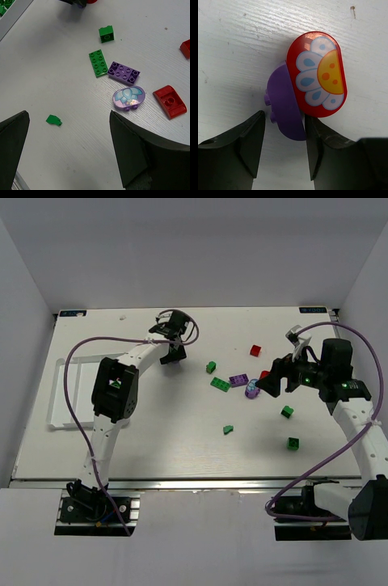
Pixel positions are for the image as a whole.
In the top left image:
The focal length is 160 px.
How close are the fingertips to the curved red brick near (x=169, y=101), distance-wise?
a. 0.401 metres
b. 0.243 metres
b. 0.243 metres

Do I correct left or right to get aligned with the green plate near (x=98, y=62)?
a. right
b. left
a. right

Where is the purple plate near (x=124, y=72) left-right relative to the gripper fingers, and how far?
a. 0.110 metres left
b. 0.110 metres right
b. 0.110 metres right

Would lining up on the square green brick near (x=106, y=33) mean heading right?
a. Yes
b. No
a. Yes

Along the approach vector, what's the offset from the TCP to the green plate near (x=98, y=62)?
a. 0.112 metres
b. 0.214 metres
b. 0.214 metres

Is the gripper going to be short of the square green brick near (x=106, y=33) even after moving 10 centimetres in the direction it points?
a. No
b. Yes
b. Yes

